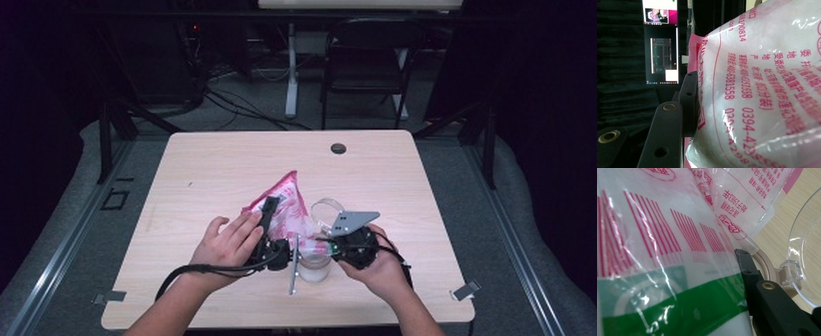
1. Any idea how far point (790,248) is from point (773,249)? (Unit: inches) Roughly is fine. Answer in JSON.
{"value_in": 5}
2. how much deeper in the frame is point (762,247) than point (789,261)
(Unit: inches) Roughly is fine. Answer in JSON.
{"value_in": 5}
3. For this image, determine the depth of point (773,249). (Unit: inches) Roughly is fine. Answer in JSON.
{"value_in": 10}
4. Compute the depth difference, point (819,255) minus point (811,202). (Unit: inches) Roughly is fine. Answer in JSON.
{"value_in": 5}
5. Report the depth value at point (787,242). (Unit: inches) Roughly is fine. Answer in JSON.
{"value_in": 10}
